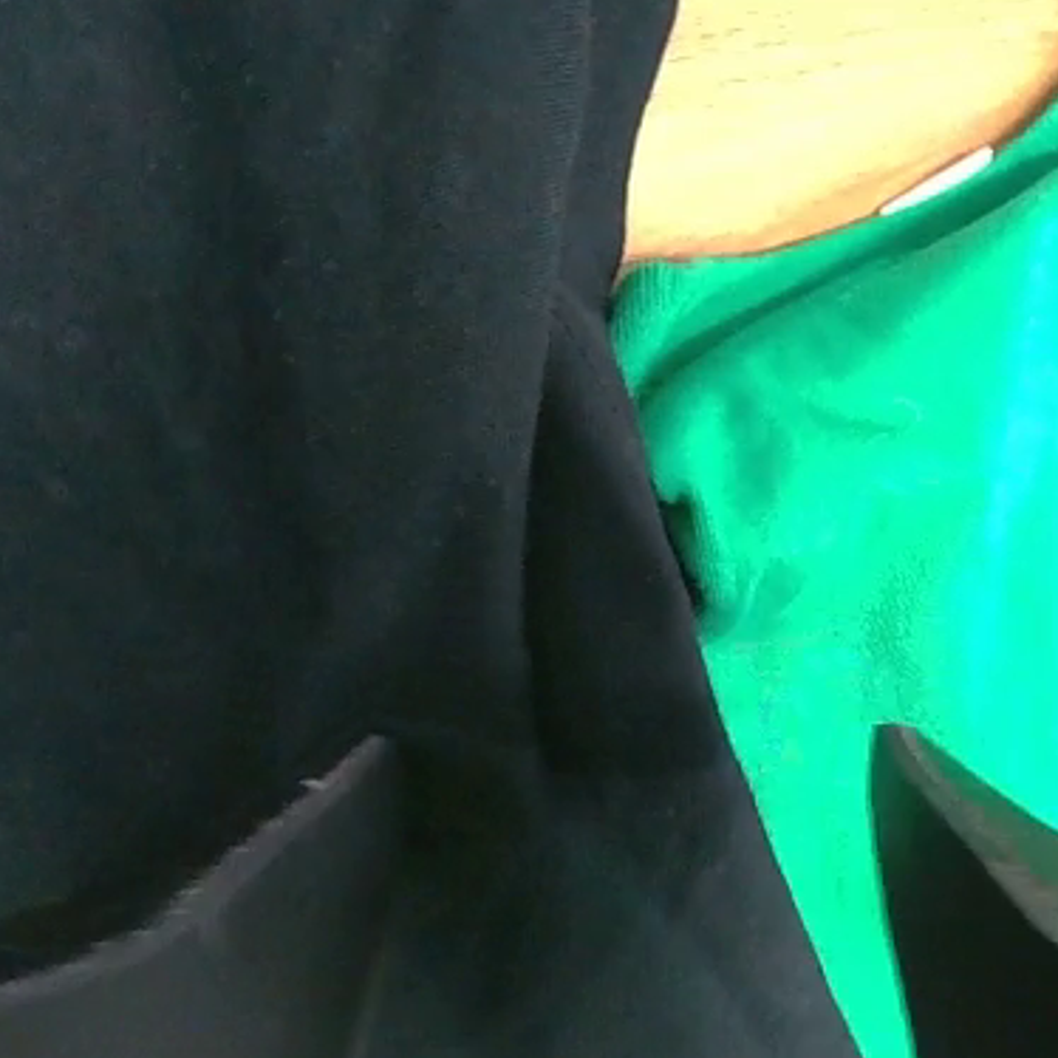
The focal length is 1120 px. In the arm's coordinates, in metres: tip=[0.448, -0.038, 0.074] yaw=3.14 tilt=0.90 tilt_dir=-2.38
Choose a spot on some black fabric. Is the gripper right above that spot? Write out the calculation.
Black fabric: at (205, 454)
Spot straight below the gripper: (546, 714)
Gap right in the image ≈ -0.037 m
Gap up in the image ≈ 0.041 m
Image right, in the arm's axes = (cos(yaw), sin(yaw)) = (cos(3.14), sin(3.14)) = (-1.000, 0.002)
Image up, in the arm's axes = (-sin(yaw), cos(yaw)) = (-0.002, -1.000)
Move = gap right × image right + gap up × image up = -0.037 × (-1.000, 0.002) + 0.041 × (-0.002, -1.000) = (0.037, -0.041) m
Goal = tip + move = (0.448, -0.038) + (0.037, -0.041) = (0.485, -0.079) m
Distance to move = √(0.037² + (-0.041)²) = 0.055 m
Lined up (within 0.02 m)? 0.055 ≥ 0.02, so no
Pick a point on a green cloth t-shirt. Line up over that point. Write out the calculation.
Green cloth t-shirt: at (1002, 445)
Spot straight below the gripper: (546, 714)
Gap right in the image ≈ 0.085 m
Gap up in the image ≈ 0.031 m
Image right, in the arm's axes = (cos(yaw), sin(yaw)) = (cos(3.14), sin(3.14)) = (-1.000, 0.002)
Image up, in the arm's axes = (-sin(yaw), cos(yaw)) = (-0.002, -1.000)
Move = gap right × image right + gap up × image up = 0.085 × (-1.000, 0.002) + 0.031 × (-0.002, -1.000) = (-0.085, -0.031) m
Goal = tip + move = (0.448, -0.038) + (-0.085, -0.031) = (0.363, -0.069) m
Distance to move = √((-0.085)² + (-0.031)²) = 0.090 m
Lined up to begin with (within 0.02 m)? 0.090 ≥ 0.02, so no
